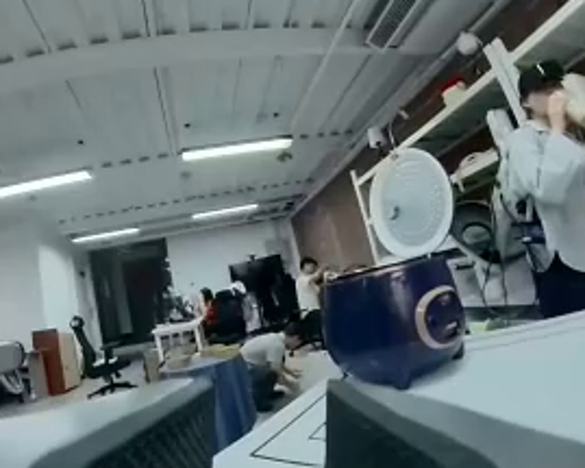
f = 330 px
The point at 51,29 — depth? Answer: Depth: 62.4 in.
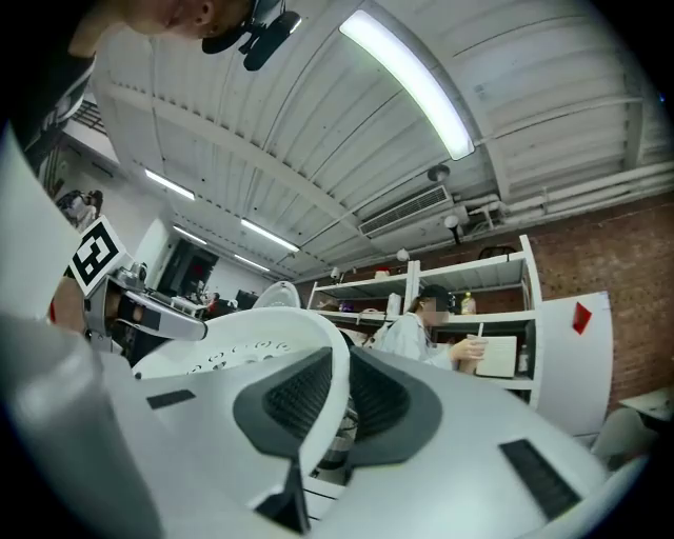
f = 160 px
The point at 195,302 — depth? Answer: Depth: 122.5 in.
